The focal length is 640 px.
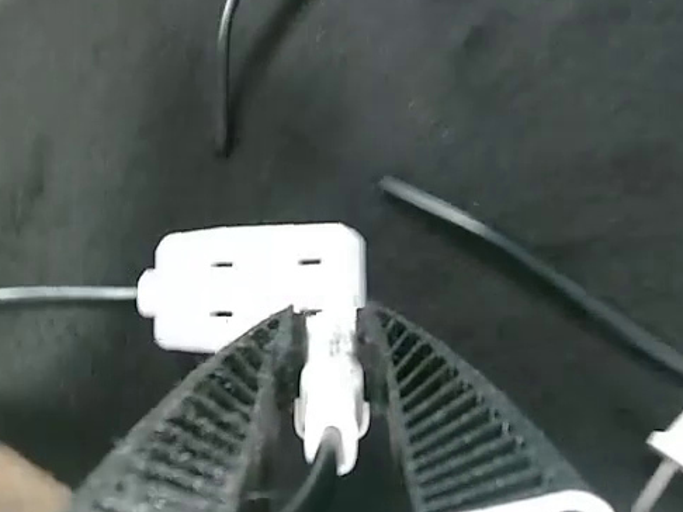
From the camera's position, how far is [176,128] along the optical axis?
18.5cm

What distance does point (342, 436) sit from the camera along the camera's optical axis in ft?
0.38

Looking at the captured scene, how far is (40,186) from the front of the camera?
19.3cm

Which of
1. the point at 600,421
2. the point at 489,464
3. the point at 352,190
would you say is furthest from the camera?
the point at 352,190

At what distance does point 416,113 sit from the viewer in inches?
6.64

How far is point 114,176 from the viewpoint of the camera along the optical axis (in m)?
0.19

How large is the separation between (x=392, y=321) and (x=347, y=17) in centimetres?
9.4

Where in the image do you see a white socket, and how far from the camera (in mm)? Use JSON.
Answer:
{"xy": [259, 282], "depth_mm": 149}

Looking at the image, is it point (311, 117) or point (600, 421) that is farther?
point (311, 117)

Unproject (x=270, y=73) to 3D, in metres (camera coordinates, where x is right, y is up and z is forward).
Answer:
(-0.020, 0.051, 0.180)

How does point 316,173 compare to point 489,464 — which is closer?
point 489,464

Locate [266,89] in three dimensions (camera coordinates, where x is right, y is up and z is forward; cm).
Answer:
(-2.1, 4.7, 18.0)

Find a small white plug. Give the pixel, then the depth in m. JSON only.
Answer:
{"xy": [329, 393], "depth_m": 0.121}

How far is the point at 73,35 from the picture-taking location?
0.20 m

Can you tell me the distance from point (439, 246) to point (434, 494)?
0.09 m

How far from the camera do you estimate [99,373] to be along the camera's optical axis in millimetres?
180

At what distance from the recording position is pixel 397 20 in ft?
0.57

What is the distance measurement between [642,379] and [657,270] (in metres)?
0.03

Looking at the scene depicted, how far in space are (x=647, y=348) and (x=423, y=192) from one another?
66mm

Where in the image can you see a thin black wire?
(557, 280)
